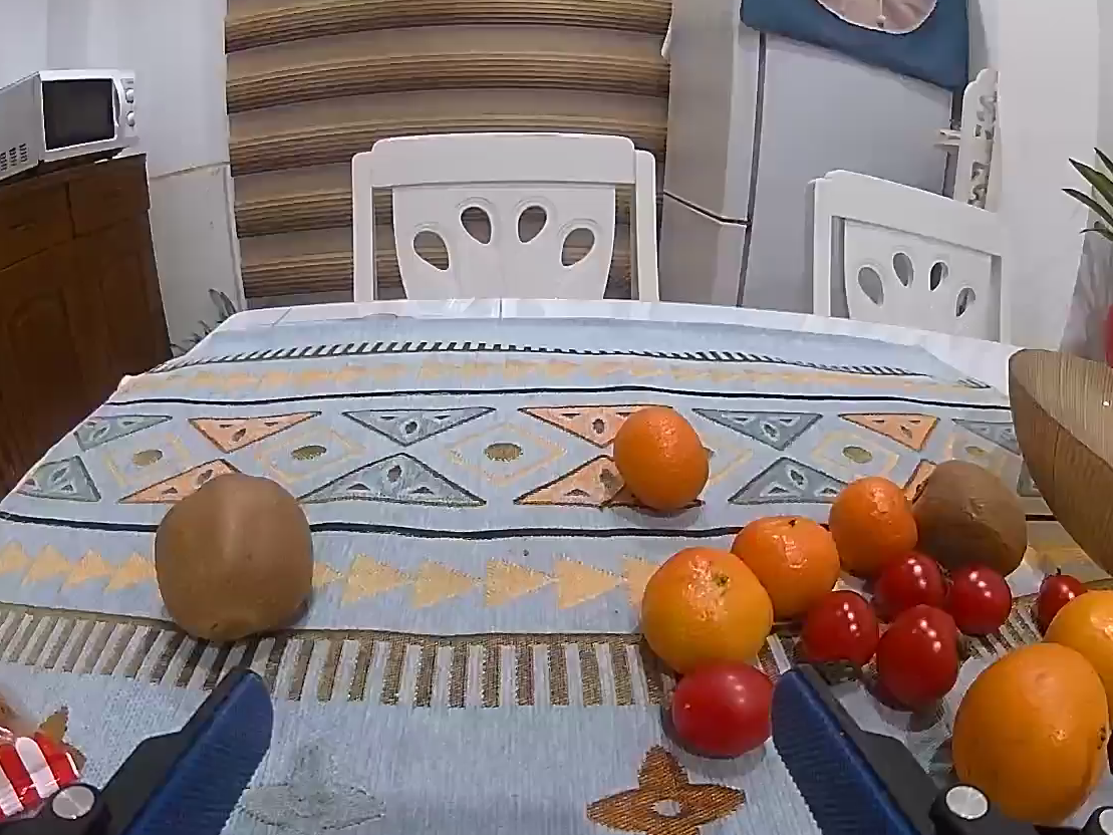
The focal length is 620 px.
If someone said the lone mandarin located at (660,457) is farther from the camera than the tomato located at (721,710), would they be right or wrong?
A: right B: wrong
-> A
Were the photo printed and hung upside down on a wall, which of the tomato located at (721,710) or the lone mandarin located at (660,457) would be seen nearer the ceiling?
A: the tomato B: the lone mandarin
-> A
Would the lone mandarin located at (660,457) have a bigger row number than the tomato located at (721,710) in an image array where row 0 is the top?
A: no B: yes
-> A
